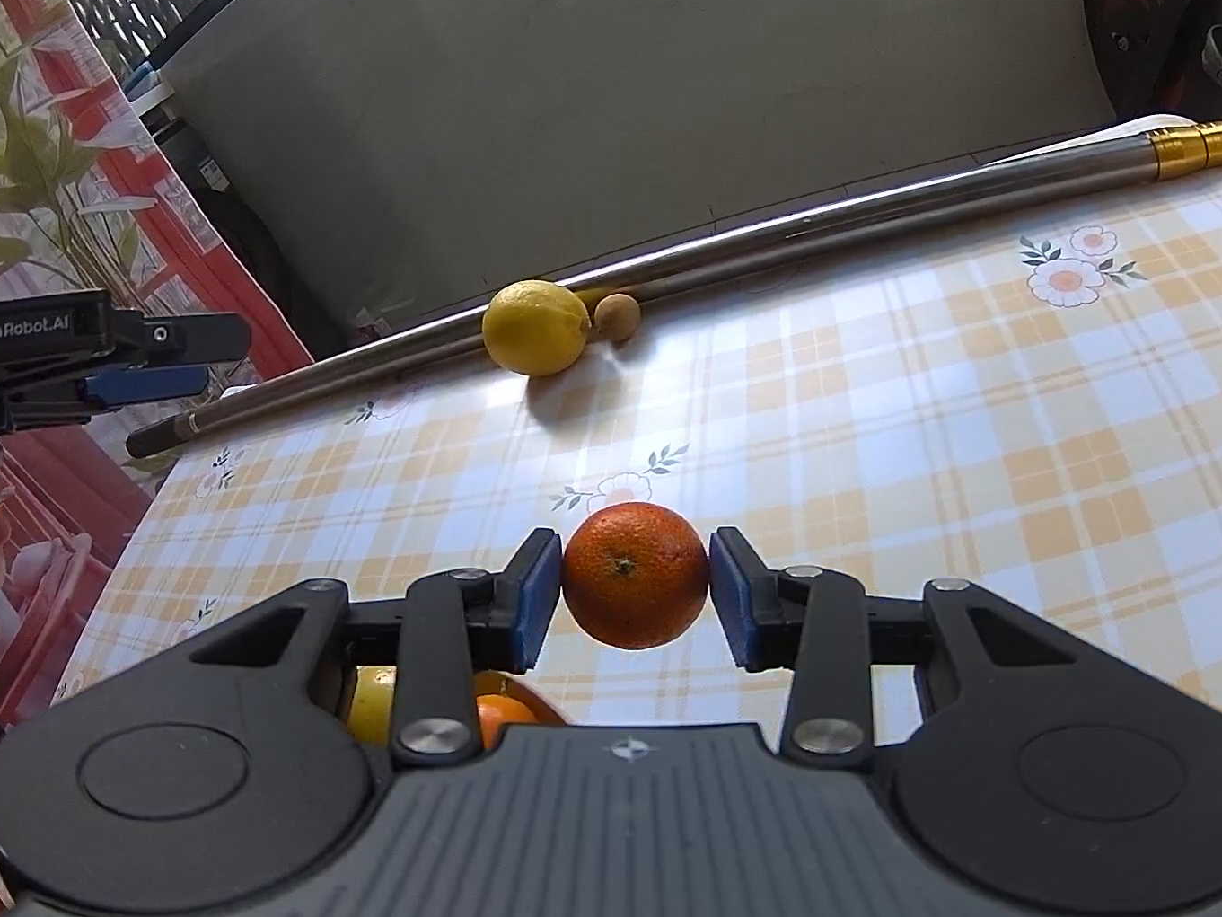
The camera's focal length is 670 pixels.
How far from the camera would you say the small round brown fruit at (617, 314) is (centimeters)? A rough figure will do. 38 cm
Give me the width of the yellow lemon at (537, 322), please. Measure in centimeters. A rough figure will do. 6 cm
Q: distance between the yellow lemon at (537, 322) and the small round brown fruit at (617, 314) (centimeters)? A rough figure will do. 5 cm
